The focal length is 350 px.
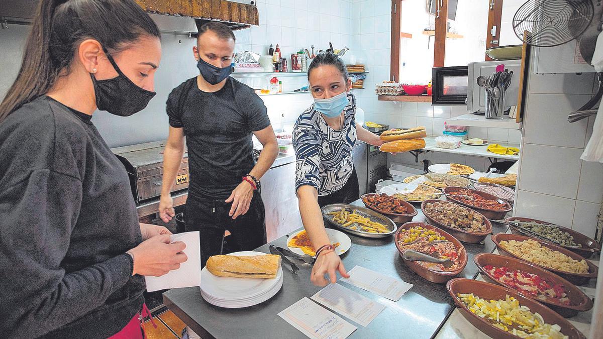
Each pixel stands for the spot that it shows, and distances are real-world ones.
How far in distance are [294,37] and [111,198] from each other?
4106mm

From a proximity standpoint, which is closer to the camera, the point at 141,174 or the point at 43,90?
the point at 43,90

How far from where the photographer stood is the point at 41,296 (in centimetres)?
80

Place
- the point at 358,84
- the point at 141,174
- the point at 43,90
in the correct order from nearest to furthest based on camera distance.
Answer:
the point at 43,90
the point at 141,174
the point at 358,84

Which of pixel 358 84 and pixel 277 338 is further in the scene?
pixel 358 84

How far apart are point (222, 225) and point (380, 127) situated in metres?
3.37

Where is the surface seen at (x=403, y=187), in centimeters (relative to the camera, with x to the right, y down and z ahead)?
(74, 13, 252)

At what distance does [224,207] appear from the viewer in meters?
2.22

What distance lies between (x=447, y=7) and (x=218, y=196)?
4.11 meters

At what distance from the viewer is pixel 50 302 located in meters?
0.82

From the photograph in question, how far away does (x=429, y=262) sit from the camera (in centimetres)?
141

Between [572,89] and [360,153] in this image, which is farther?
[360,153]

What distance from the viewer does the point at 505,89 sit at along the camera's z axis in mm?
1917

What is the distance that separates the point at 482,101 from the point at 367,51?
3594 millimetres

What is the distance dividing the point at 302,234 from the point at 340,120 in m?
0.80

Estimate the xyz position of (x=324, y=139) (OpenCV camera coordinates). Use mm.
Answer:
(134, -174, 2049)

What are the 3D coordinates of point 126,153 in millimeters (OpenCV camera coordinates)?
(-1460, -134, 2912)

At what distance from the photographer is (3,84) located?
94.9 inches

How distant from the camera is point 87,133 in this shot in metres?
0.92

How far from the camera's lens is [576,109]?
1661 mm

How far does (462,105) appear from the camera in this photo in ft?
14.9

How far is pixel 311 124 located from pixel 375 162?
3.31 meters

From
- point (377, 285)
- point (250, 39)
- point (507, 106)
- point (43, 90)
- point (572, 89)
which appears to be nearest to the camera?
point (43, 90)
